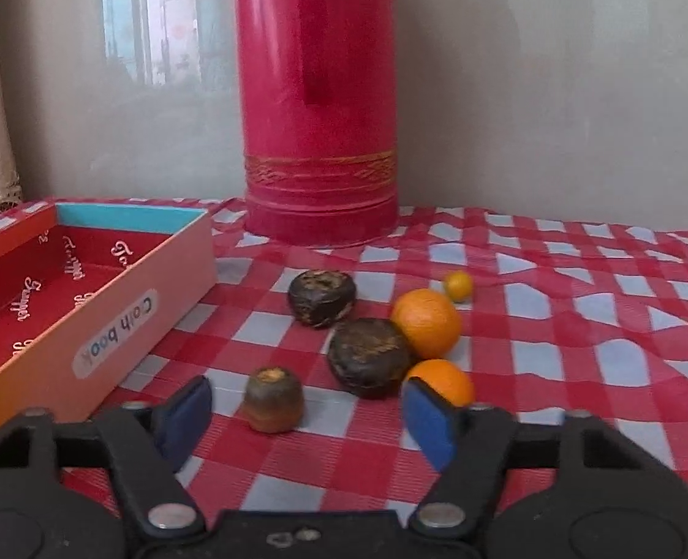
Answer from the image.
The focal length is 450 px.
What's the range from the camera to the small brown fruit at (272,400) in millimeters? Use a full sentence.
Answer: Seen from the camera, the small brown fruit at (272,400) lies at a depth of 196 mm.
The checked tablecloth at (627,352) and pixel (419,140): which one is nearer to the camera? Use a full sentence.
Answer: Looking at the checked tablecloth at (627,352) and pixel (419,140), what sits nearer the lens is the checked tablecloth at (627,352).
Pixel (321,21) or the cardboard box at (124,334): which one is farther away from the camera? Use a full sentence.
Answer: Measured from the camera, the farther of pixel (321,21) and the cardboard box at (124,334) is pixel (321,21).
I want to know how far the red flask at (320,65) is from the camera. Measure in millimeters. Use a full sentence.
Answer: Along the camera's viewing axis, the red flask at (320,65) is 310 mm out.
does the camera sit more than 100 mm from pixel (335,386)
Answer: yes
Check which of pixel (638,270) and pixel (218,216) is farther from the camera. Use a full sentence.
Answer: Between pixel (638,270) and pixel (218,216), the object deeper in the scene is pixel (218,216).
